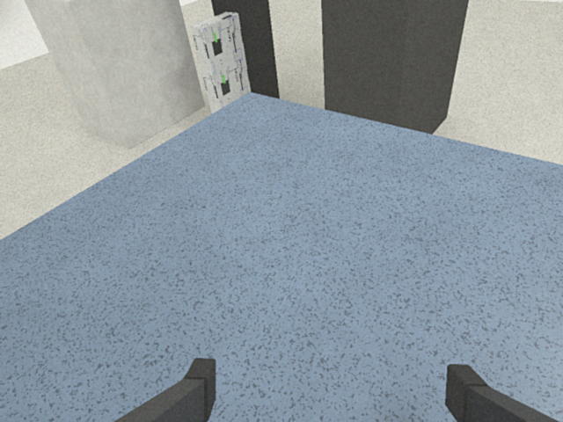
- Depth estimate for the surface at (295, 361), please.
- About 0.2m
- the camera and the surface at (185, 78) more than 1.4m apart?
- Yes
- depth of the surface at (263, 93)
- About 2.3m
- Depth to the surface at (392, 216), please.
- About 0.3m
